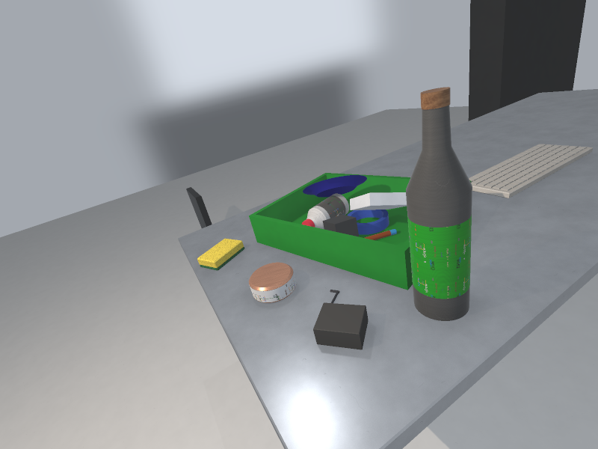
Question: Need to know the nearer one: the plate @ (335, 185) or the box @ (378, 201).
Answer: box

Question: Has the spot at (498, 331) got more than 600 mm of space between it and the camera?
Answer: no

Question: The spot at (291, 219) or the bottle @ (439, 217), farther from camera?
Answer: spot at (291, 219)

